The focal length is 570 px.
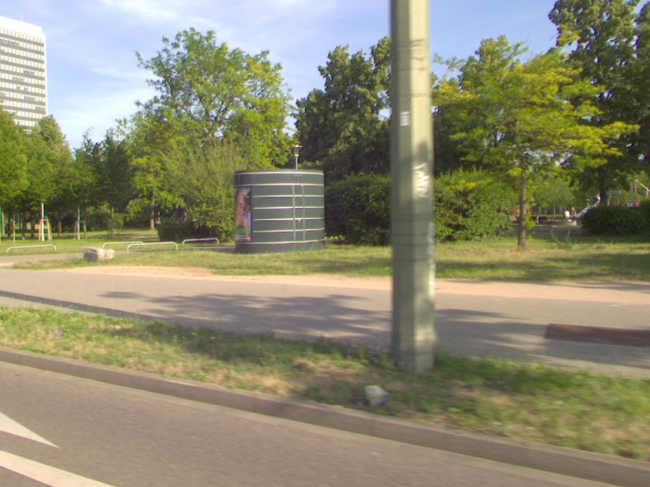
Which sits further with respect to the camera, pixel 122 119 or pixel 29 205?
pixel 122 119

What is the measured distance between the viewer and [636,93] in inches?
1214

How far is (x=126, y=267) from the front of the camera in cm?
1502

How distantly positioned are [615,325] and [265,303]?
4686 mm

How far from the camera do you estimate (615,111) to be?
3208 cm

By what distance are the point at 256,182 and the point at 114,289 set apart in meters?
8.52

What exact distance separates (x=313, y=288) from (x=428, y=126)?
5.71m

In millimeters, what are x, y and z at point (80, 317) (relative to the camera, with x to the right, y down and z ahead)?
(-3457, 1020, 7778)

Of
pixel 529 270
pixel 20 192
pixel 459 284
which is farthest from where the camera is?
pixel 20 192

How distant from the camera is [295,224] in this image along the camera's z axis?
1896 cm

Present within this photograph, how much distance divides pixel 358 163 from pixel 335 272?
35.0 meters

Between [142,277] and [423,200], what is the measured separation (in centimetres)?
859

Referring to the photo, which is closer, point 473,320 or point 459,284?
point 473,320

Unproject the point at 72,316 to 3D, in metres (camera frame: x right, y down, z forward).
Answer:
(-3.61, 1.01, 7.86)

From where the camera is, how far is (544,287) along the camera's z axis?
1106cm

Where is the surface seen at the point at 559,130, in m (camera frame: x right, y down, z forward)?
(7.06, -3.33, 18.66)

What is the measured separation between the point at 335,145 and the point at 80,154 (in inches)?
779

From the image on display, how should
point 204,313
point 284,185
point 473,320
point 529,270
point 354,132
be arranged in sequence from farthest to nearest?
point 354,132 > point 284,185 > point 529,270 > point 204,313 > point 473,320

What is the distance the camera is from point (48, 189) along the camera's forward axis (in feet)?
111

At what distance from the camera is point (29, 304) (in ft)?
30.1

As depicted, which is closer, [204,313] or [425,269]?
[425,269]

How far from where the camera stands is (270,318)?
26.3 feet

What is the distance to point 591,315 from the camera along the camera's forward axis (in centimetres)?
819
